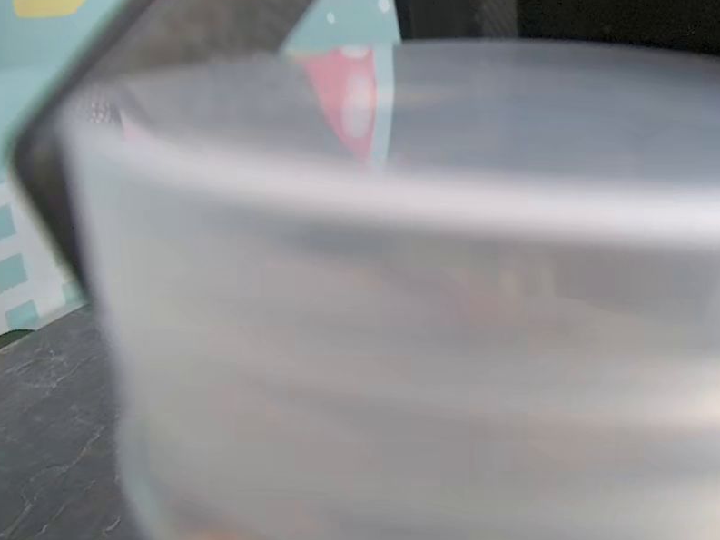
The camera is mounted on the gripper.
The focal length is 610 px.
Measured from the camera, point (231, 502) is 6.6 cm away.
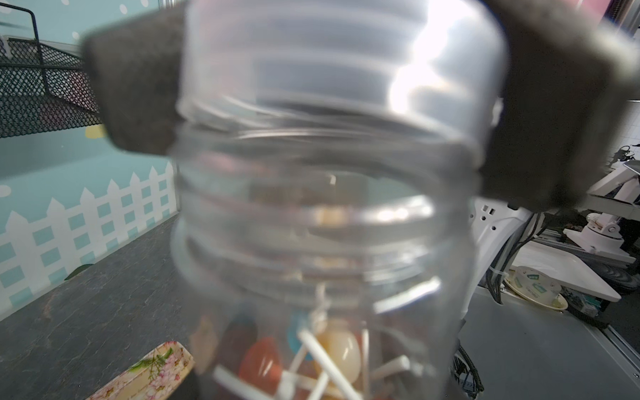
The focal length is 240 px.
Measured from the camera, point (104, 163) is 57.5 cm away.
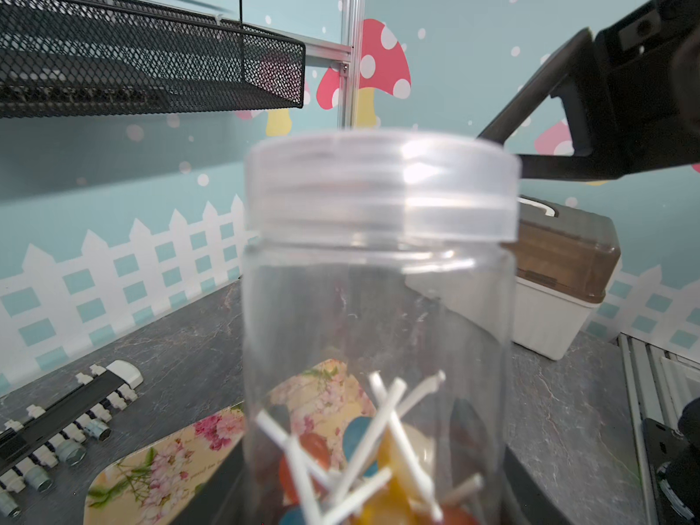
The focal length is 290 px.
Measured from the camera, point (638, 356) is 52.8 cm away.
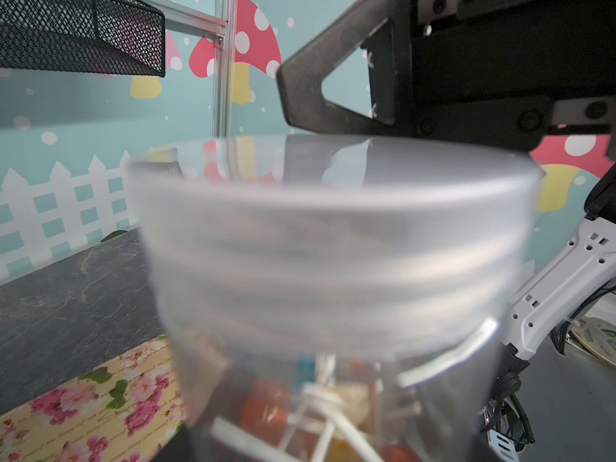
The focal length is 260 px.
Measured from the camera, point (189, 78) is 67.2 cm away.
